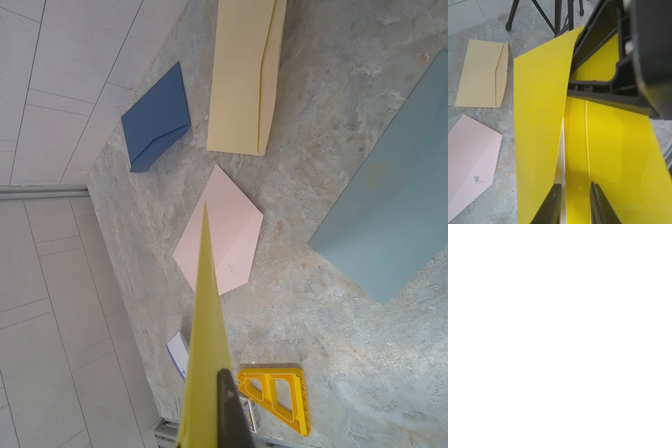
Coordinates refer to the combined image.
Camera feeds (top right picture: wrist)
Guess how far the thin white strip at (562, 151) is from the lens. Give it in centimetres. 11.1 centimetres
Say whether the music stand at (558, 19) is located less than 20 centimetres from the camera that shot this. no
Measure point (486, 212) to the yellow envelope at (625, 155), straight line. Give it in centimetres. 37.3 centimetres
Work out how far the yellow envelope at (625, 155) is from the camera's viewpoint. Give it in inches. 3.3 inches
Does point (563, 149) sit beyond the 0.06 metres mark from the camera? yes
